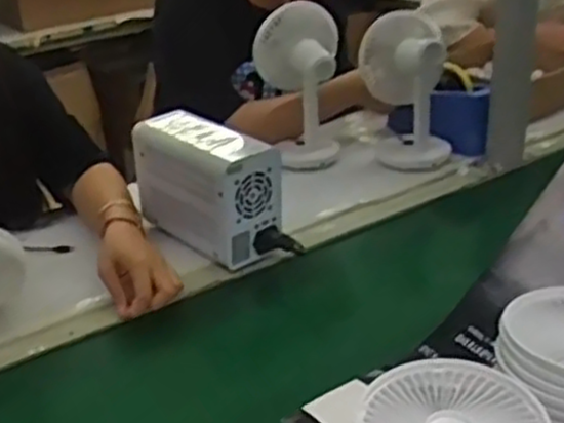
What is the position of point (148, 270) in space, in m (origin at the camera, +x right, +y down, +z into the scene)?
(-0.155, 0.068, 0.905)

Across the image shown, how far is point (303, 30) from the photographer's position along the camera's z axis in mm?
1241

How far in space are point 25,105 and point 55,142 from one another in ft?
0.223

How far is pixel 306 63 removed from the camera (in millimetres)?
1257

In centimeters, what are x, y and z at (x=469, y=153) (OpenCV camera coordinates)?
(29.4, -9.0, 130.1)

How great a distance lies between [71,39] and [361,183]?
5.678 ft

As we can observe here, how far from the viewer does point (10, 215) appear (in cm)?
113.0

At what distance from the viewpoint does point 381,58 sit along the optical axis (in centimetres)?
124.2

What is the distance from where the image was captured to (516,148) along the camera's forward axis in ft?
4.146

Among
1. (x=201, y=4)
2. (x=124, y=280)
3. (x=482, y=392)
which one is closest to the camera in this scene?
(x=482, y=392)

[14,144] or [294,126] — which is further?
[294,126]

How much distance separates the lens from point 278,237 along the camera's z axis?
0.995 meters

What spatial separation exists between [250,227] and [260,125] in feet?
1.118

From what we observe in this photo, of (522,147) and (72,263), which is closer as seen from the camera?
(72,263)

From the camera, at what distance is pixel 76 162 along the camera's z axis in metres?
1.156

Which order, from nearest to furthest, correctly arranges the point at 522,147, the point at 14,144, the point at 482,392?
1. the point at 482,392
2. the point at 14,144
3. the point at 522,147

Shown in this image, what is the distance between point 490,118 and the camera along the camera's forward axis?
1.260m

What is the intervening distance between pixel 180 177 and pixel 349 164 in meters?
0.368

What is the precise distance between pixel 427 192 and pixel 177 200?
40.2 centimetres

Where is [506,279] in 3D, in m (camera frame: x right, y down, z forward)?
(0.231, 0.072, 0.844)

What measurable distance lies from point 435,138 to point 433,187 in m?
0.082

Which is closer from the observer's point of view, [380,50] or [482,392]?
[482,392]

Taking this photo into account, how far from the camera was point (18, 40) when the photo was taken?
100.92 inches
